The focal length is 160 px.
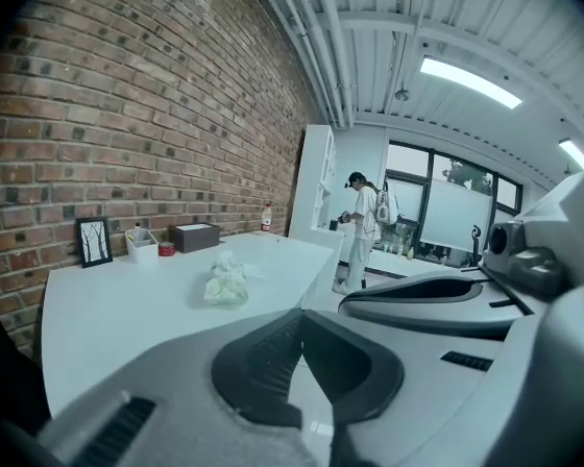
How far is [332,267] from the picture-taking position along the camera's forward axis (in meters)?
1.656

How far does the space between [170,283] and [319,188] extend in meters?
1.521

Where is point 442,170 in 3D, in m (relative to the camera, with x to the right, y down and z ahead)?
(2.782, -1.183, 2.100)

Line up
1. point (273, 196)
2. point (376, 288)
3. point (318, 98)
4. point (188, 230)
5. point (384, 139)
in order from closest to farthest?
point (376, 288) < point (188, 230) < point (273, 196) < point (318, 98) < point (384, 139)

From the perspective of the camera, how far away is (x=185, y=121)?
0.521m

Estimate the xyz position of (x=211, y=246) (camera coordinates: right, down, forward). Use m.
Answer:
(-0.380, 0.061, 0.701)

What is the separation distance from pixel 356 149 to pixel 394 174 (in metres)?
0.845

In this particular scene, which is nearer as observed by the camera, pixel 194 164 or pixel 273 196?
pixel 194 164

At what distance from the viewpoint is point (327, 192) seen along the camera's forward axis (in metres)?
2.096

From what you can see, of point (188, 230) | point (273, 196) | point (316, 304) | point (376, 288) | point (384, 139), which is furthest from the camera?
point (384, 139)

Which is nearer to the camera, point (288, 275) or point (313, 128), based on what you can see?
point (288, 275)

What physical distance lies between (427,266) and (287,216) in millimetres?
2742

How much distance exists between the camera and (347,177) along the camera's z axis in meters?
2.511

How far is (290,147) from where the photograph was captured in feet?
4.732

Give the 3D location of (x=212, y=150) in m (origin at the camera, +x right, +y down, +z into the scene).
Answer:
(-0.407, -0.418, 0.703)

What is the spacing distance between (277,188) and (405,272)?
271.8 cm

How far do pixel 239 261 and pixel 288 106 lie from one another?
1.384 m

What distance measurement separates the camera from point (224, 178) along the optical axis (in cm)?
83.5

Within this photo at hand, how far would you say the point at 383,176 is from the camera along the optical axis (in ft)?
7.650

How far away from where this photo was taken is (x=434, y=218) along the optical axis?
7.416 feet

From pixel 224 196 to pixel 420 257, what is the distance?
3.283 metres

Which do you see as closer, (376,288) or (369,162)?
(376,288)

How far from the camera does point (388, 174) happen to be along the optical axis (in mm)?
2467
